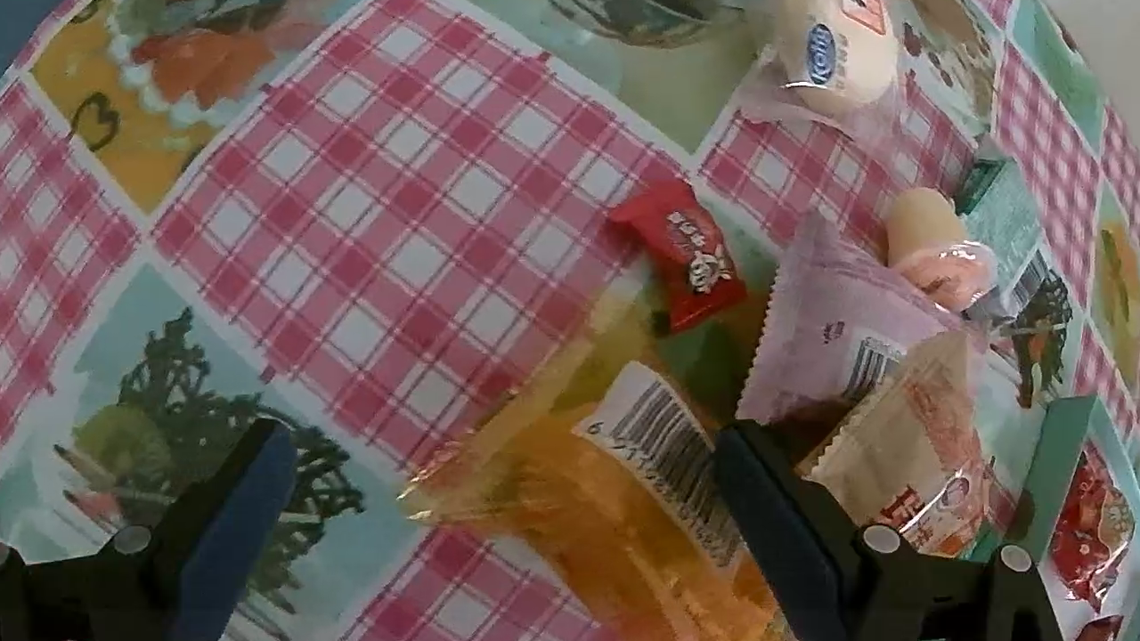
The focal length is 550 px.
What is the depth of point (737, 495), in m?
0.094
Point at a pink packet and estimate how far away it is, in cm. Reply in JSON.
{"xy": [843, 331], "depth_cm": 12.2}
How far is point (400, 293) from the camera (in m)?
0.149
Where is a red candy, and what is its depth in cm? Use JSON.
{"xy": [683, 251], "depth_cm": 14.2}
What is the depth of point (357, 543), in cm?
13.3
